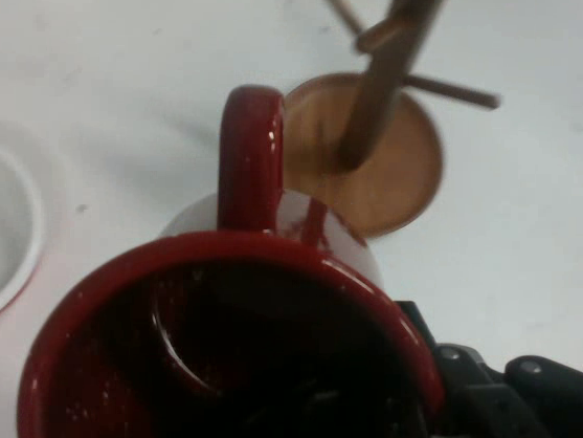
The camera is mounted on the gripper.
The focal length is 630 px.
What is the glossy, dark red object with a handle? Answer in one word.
Mug
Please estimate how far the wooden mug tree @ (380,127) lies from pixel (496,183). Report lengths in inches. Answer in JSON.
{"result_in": 5.5}
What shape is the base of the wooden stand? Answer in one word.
Round
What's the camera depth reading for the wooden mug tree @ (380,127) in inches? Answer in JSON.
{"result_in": 18.0}
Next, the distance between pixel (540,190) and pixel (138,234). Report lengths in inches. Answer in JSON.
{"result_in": 13.1}
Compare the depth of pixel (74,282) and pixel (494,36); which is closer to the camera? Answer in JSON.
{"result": "pixel (74,282)"}
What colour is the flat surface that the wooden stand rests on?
White
